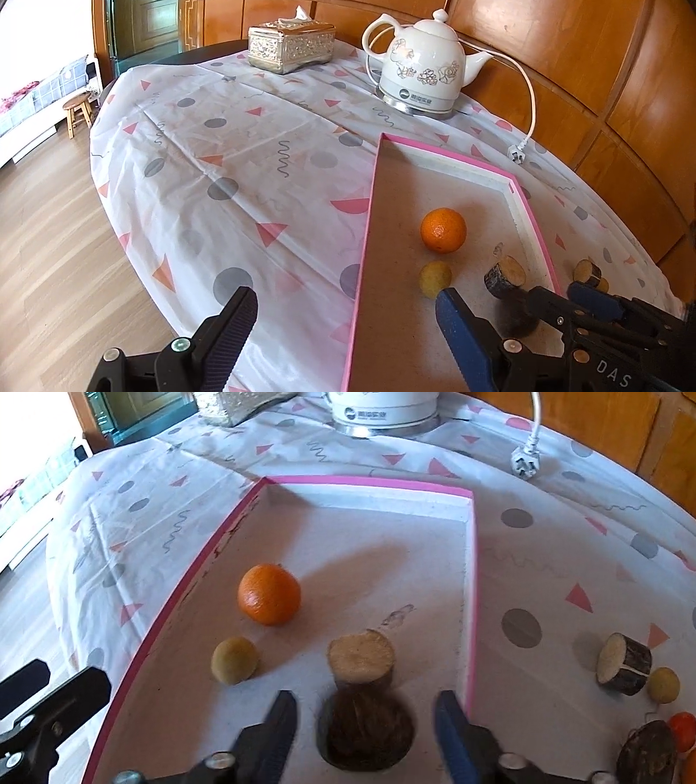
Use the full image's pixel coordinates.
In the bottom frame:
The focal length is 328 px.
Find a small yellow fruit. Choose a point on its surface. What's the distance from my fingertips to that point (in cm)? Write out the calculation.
Where the fingertips would meet: pixel (367, 701), depth ≈ 12.9 cm
Small yellow fruit: pixel (234, 659), depth ≈ 17.0 cm
Ahead = object depth - fingertip depth = 17.0 - 12.9 = 4.1 cm
Right of the fingertips ≈ -7.3 cm
Down from the fingertips ≈ -0.9 cm
Distance = √(ahead² + right² + down²) = √(4.1² + (-7.3)² + (-0.9)²) = 8.4 cm
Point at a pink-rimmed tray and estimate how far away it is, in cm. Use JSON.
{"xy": [472, 585], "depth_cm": 18.4}
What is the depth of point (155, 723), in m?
0.168
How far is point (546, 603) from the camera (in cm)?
20.9
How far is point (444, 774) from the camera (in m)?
0.147
